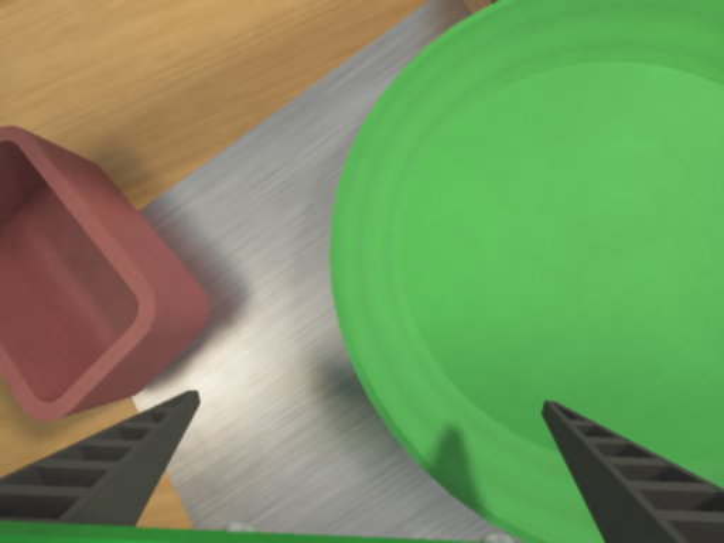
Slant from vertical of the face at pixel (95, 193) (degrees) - 0 deg
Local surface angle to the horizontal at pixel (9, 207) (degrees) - 90 deg
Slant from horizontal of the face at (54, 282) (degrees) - 0 deg
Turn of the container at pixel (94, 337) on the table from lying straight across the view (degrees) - 46 deg
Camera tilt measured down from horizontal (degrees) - 79 deg
